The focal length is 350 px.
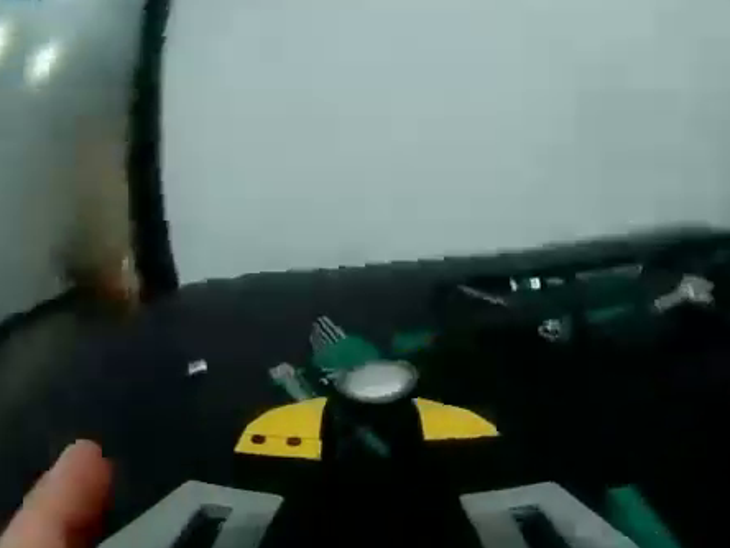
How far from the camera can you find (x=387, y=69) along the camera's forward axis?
20.84 inches

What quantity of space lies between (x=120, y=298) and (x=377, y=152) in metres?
0.55

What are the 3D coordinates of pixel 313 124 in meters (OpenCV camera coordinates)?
(-0.092, -0.259, 0.563)

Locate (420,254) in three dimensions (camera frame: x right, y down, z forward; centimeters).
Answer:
(9.8, -3.5, 61.7)

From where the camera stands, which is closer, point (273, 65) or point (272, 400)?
point (272, 400)

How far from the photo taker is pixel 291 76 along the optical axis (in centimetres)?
54.1

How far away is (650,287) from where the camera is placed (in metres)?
0.24

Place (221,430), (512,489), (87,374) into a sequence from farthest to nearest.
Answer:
(87,374), (221,430), (512,489)

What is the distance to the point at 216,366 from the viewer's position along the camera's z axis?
11.30 inches

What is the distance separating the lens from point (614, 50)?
1.536 feet

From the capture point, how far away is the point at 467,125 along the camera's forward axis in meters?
0.55

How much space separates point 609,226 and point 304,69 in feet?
2.18

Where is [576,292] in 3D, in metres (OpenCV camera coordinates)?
(0.183, 0.019, 0.263)

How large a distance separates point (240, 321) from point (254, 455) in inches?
13.26

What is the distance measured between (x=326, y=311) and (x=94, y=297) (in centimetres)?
43.9

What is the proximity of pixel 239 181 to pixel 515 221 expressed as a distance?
1.680ft

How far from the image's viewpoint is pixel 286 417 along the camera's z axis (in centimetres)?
9.6

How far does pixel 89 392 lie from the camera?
0.767ft

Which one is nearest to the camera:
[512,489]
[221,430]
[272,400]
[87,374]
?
[512,489]

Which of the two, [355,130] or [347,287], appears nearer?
[347,287]

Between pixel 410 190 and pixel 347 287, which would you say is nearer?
pixel 347 287

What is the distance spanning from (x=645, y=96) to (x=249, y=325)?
0.85 metres

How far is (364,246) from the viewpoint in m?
0.62
